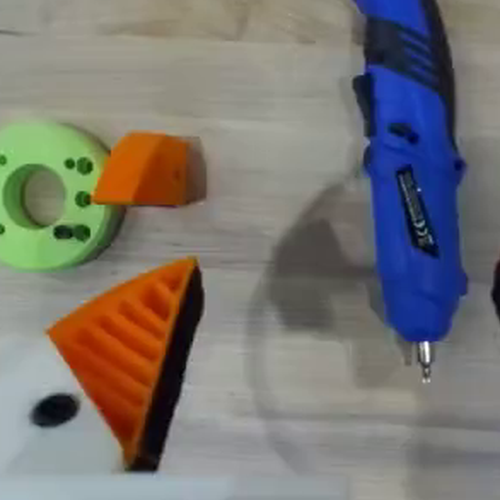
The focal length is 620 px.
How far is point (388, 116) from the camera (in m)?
0.335
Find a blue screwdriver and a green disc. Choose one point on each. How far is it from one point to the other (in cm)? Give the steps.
Blue screwdriver: pixel (415, 166), depth ≈ 33.0 cm
Green disc: pixel (31, 147), depth ≈ 36.0 cm
Gap across the image ≈ 21.8 cm
Depth gap = 36.0 - 33.0 = 3.0 cm
Straight-line distance = √(gap across the image² + depth gap²) = √(21.8² + 3.0²) = 22.0 cm
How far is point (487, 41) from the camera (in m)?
0.367
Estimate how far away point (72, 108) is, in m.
0.379
